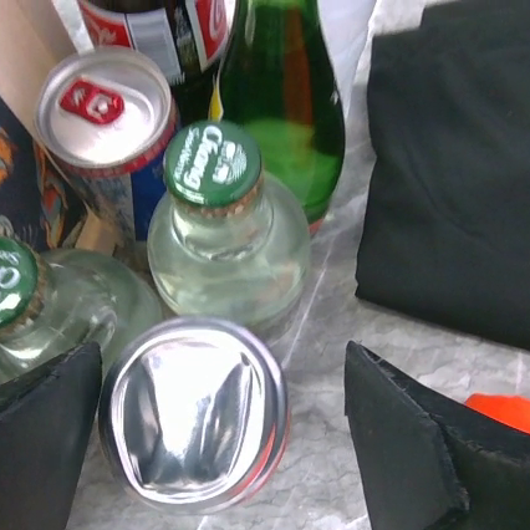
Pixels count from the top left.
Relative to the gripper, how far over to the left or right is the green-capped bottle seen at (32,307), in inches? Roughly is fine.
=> left 2 inches
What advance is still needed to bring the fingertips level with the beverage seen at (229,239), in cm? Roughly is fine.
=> roughly 3 centimeters
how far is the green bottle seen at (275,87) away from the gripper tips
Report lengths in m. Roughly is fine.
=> roughly 0.10 meters
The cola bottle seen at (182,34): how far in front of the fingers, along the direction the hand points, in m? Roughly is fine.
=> roughly 0.12 meters
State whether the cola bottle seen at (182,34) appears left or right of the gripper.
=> left
